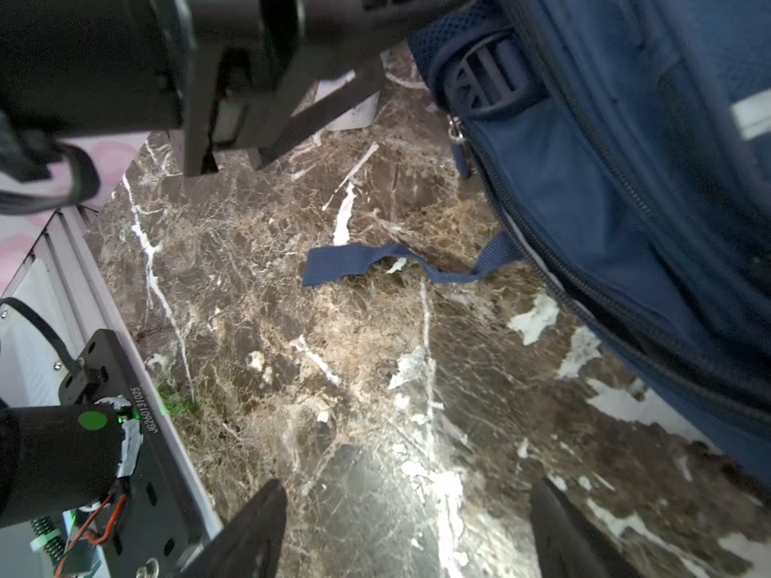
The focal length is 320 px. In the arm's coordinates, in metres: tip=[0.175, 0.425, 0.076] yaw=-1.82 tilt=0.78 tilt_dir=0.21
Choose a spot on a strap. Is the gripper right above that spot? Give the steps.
Strap: at (332, 263)
Where the gripper would land: (459, 430)
Gap right in the picture ~ -0.081 m
Gap up in the picture ~ 0.090 m
Picture right, in the arm's axes = (cos(yaw), sin(yaw)) = (cos(-1.82), sin(-1.82)) = (-0.247, -0.969)
Picture up, in the arm's axes = (-sin(yaw), cos(yaw)) = (0.969, -0.247)
Move = gap right * picture right + gap up * picture up = -0.081 * (-0.247, -0.969) + 0.090 * (0.969, -0.247) = (0.107, 0.056) m
Goal = tip + move = (0.175, 0.425) + (0.107, 0.056) = (0.282, 0.481) m
Length of the move = sqrt(0.107**2 + 0.056**2) = 0.121 m
Lined up (within 0.02 m)? 0.121 >= 0.02, so no
